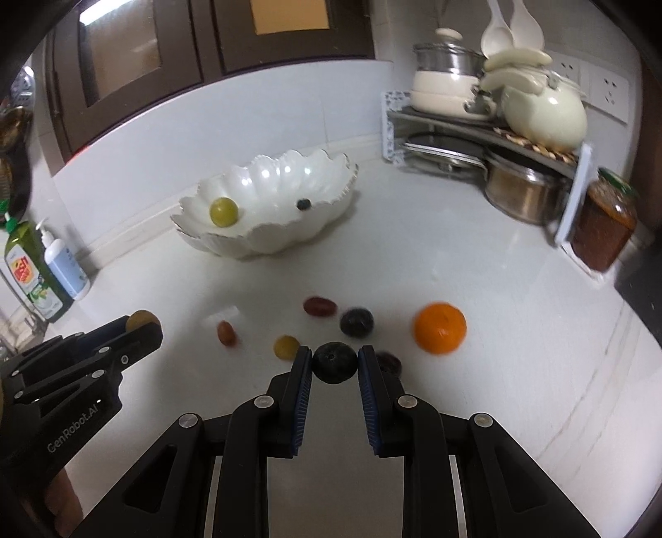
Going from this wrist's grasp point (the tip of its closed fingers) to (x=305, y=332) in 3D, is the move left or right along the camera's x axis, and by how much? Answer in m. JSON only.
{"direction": "left", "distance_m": 0.029}

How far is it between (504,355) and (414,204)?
270mm

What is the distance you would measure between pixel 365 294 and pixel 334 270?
0.050 metres

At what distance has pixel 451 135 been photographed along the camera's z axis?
496 millimetres

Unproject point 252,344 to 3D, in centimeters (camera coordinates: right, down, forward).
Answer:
(-7.8, 5.7, 22.9)

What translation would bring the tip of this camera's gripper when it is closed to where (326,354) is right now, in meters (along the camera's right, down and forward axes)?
(-0.005, -0.004, -0.013)

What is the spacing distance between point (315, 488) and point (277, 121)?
542mm

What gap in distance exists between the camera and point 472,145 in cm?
44.6

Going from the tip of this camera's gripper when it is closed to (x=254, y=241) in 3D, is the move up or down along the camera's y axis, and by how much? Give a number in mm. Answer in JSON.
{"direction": "up", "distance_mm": 82}

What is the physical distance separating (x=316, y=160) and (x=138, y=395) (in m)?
0.437

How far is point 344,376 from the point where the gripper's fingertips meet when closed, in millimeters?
17

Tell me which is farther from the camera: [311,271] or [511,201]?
[511,201]

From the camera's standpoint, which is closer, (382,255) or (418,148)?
(382,255)

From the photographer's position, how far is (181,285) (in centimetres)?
30.4

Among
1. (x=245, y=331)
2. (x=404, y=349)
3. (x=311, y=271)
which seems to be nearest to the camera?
(x=404, y=349)

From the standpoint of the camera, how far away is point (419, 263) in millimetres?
281

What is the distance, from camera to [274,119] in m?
0.407

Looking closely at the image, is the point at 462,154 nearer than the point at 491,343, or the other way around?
the point at 491,343

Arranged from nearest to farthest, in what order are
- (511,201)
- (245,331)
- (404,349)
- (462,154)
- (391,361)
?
(391,361) < (404,349) < (245,331) < (511,201) < (462,154)

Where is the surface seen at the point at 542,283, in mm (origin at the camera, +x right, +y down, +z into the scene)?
(254, -1, 237)

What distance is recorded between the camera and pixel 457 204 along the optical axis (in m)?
0.370

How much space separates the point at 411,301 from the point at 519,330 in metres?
0.118

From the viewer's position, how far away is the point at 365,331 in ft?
0.692

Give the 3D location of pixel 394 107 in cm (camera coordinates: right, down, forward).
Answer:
(12.0, -35.8, 41.7)

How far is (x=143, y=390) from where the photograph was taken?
0.637ft

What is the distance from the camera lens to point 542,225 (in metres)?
0.314

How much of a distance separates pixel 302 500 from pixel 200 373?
0.148 metres
